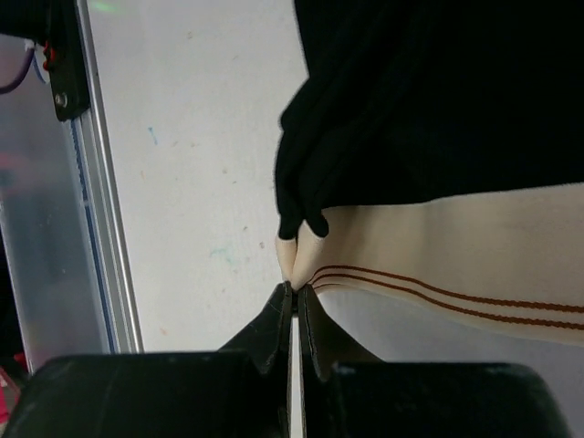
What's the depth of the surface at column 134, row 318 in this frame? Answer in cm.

About 33.8 cm from the camera.

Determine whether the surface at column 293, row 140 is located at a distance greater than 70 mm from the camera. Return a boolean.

True

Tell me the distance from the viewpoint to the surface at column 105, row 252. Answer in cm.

Roughly 35.2 cm from the viewpoint.

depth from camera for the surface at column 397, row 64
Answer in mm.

It's about 133 mm away.

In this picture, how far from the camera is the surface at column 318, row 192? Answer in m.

The depth is 0.157 m.

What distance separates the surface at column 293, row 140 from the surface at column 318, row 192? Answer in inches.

approx 1.1 in

